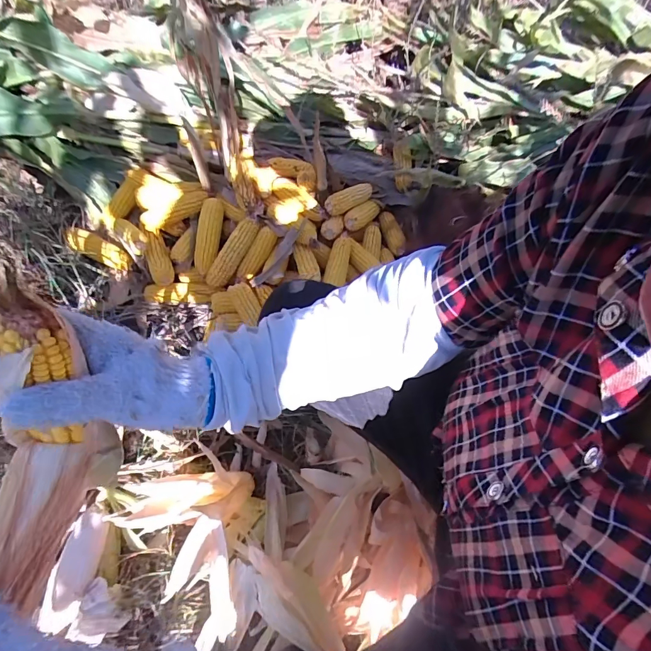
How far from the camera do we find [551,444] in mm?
244

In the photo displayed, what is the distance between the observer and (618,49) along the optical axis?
121.3 centimetres

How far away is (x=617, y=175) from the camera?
0.225 meters

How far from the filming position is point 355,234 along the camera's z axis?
3.384 feet

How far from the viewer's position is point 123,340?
29.7 centimetres

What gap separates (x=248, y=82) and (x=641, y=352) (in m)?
1.227

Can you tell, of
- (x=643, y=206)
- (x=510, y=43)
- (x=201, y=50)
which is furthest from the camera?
(x=510, y=43)

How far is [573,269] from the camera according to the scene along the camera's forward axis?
0.255 m

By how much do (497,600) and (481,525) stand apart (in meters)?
0.046

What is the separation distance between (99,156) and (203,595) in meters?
1.073

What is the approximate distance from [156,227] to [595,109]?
123.7cm

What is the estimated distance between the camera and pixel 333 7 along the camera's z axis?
4.170ft

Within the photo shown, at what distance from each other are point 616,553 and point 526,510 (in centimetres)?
6.1

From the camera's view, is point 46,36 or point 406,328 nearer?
point 406,328

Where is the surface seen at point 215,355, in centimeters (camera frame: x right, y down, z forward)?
(-9.2, 2.6, 33.2)

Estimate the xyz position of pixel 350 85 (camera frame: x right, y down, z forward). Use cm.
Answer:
(7.2, -68.0, 118.2)

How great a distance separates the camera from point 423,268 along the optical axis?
0.362 meters

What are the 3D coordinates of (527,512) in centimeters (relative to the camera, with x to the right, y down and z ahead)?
(13.0, 12.1, 24.7)

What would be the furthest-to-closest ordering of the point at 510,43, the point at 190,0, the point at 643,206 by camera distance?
the point at 510,43
the point at 190,0
the point at 643,206

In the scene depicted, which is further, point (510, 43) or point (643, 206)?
point (510, 43)

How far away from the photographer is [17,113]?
0.941 m

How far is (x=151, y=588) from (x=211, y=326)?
51.8cm

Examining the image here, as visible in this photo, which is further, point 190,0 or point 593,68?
point 593,68
